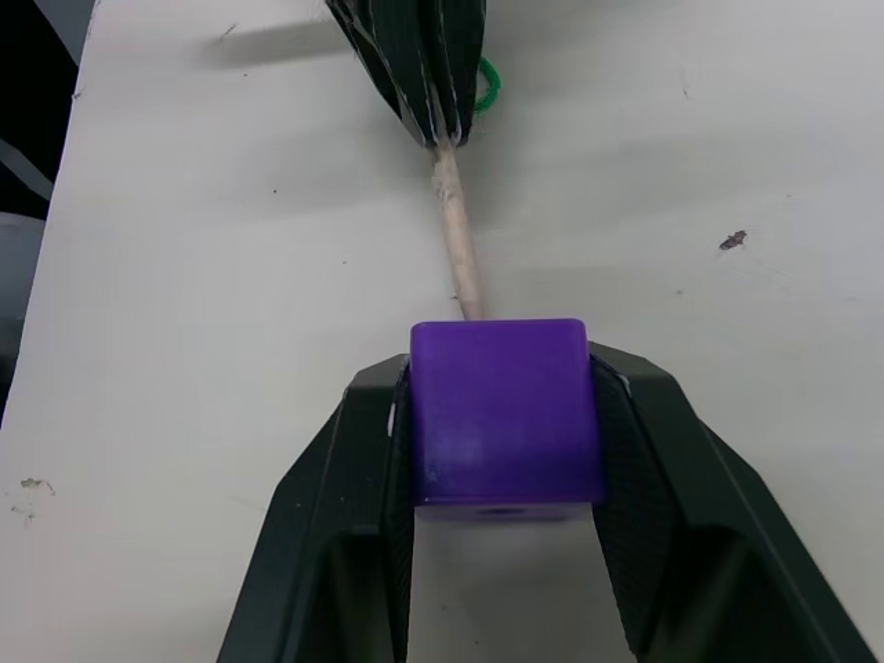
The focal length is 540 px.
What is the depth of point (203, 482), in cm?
10.6
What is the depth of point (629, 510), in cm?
6.9
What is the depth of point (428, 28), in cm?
9.8
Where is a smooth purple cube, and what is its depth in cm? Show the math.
Pixel: (507, 406)
Opposite edges: (504, 321), (509, 505)
Size in pixels = sqrt((509 - 504)**2 + (505 - 321)**2) = 184 px
Physical size ~ 2.7 cm
Depth = focal length * physical size / size in pixels = 540 * 2.7 / 184 = 7.9 cm
